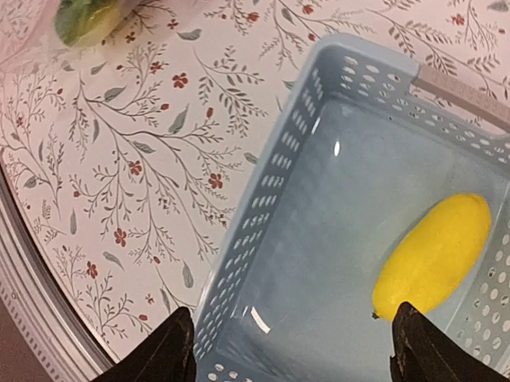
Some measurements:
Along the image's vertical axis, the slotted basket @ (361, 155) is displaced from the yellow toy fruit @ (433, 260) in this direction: up.
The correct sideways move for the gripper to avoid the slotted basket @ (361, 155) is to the left.
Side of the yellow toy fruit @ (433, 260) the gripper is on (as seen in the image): left
